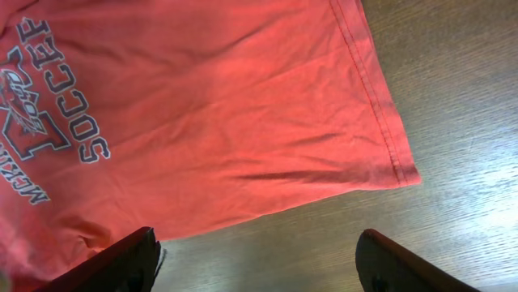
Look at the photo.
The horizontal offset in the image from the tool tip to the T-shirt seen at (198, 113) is 7 cm left.
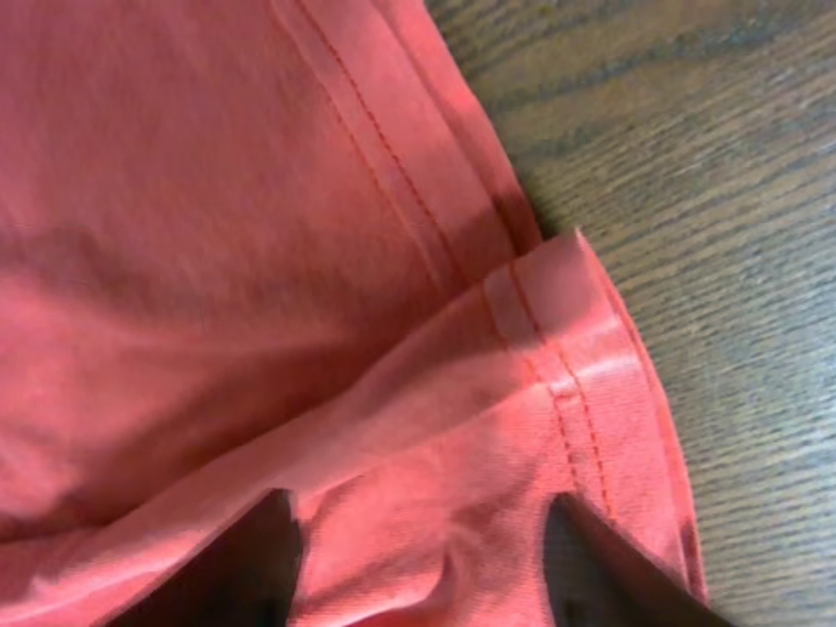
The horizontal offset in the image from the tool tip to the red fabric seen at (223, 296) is 5 cm left.
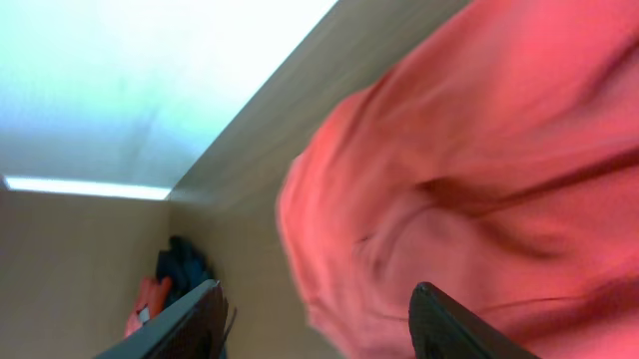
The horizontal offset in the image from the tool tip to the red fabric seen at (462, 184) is 9 cm right.
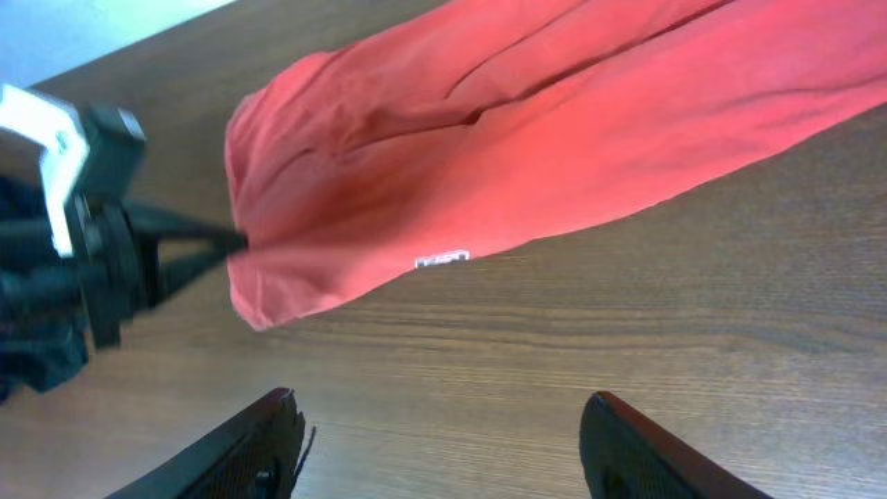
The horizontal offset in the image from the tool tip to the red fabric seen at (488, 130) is 4 cm right.
